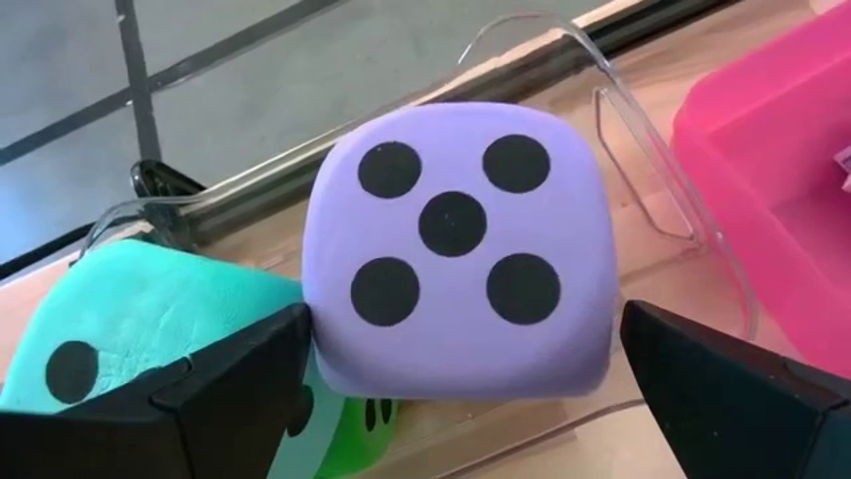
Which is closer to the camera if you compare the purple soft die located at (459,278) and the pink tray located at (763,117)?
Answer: Pretty sure it's the purple soft die.
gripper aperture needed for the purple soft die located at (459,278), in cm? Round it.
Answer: Best guess: 7 centimeters.
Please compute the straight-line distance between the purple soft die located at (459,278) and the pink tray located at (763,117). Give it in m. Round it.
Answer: That's roughly 0.27 meters.
